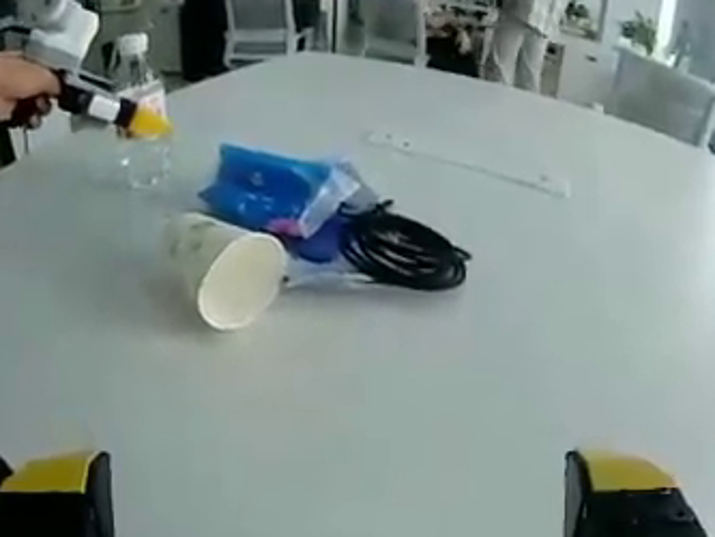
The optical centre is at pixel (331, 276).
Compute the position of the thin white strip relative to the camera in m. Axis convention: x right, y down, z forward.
(0.180, -0.134, 0.585)
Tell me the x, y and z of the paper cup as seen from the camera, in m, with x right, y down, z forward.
(-0.077, 0.007, 0.298)
